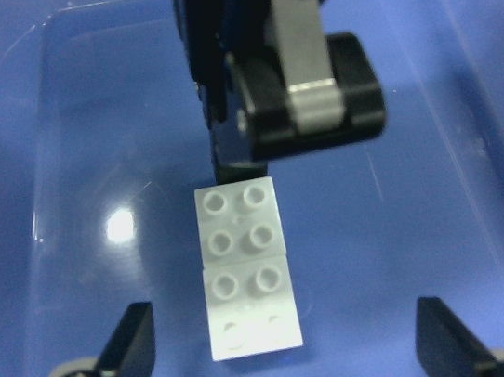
Can the hand, opened 20 mm, get around the block at (249, 295)? (Y/N) -> N
Checking: how far is the block at (249, 295) from my camera right now? Roughly is fine. Reply in plain English. -> The block at (249, 295) appears at a camera distance of 156 mm.
